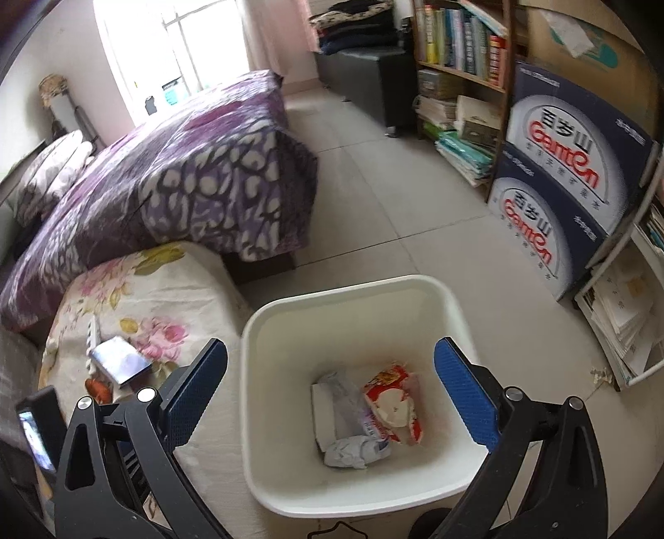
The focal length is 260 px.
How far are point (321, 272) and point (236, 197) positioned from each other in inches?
11.82

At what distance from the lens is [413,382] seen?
396 millimetres

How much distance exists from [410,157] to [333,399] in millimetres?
868

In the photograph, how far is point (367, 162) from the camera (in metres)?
0.900

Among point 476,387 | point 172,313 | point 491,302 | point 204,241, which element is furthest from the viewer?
point 491,302

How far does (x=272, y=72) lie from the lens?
45.27 inches

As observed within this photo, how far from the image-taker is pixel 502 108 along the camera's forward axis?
0.439m

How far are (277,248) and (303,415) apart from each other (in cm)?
29.6

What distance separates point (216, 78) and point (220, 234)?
88.43 inches

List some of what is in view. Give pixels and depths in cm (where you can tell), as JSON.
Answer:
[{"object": "red snack wrapper", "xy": [392, 402], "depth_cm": 35.1}, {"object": "bin", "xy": [291, 315], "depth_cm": 27.4}, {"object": "purple bed", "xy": [166, 178], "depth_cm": 37.5}, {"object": "bookshelf", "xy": [461, 62]}]

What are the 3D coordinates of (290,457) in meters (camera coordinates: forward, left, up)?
(0.254, 0.052, -0.232)

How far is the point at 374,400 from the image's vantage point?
1.224ft

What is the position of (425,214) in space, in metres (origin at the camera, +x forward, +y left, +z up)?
(0.691, -0.270, 0.163)

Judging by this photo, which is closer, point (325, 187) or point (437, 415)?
point (437, 415)

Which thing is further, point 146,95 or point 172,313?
point 146,95

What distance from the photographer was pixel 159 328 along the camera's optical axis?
0.934 feet

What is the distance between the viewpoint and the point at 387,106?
86.3 cm

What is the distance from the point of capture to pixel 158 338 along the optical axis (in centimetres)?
27.4
